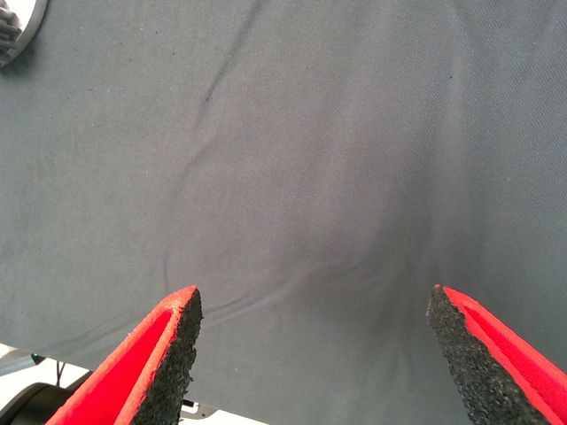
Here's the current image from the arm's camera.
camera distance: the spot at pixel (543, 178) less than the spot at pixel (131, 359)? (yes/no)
no
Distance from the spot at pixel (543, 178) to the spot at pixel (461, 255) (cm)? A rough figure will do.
6
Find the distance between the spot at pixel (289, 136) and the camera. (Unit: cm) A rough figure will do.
20
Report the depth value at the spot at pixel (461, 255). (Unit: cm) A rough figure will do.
20
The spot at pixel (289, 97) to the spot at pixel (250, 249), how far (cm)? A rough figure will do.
9
